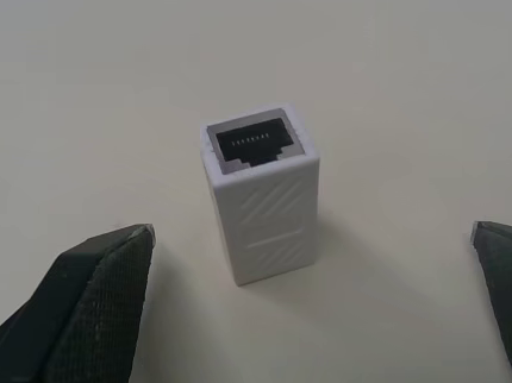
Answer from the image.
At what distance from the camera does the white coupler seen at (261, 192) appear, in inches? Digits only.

3.4

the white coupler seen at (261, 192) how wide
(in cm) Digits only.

2.0

